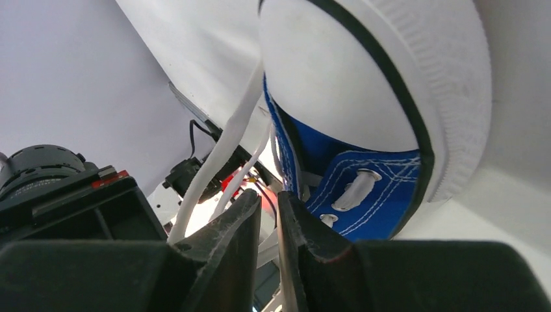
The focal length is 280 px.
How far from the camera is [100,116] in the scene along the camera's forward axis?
2.155 feet

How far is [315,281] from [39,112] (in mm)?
730

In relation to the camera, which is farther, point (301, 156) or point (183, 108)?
point (183, 108)

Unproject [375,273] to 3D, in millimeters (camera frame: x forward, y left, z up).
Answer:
(31, -11, -13)

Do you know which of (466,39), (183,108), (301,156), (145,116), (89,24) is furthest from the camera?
(183,108)

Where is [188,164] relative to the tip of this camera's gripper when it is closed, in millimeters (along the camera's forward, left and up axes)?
(384, 160, -1)

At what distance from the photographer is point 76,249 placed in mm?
33

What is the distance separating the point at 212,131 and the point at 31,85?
360 mm

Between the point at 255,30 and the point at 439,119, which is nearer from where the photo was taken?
the point at 439,119

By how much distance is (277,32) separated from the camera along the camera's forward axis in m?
0.083

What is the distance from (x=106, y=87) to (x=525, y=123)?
0.728 metres

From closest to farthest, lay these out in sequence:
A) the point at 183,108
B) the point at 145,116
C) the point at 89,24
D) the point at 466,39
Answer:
the point at 466,39 < the point at 89,24 < the point at 145,116 < the point at 183,108

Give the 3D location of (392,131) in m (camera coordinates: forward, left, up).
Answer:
(0.083, -0.035, 0.007)

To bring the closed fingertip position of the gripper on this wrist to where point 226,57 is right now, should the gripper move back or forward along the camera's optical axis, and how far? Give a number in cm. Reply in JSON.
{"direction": "forward", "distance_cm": 10.8}

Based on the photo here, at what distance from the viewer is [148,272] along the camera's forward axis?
31 mm

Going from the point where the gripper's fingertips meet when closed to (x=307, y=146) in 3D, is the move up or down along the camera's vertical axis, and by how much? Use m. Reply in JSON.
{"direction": "up", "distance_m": 0.022}

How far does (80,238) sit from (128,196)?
0.106 feet

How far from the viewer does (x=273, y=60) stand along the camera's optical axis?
9.3 centimetres

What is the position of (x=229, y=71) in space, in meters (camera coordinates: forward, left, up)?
(0.280, 0.044, 0.083)

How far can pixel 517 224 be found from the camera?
118 mm

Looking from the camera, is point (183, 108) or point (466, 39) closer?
point (466, 39)

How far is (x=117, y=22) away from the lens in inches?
22.85

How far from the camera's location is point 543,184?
9.6 centimetres

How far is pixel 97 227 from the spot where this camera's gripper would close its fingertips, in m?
0.098

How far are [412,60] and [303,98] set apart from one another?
0.122 feet

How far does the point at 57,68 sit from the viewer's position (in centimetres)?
55.6

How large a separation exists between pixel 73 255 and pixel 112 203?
0.143 metres
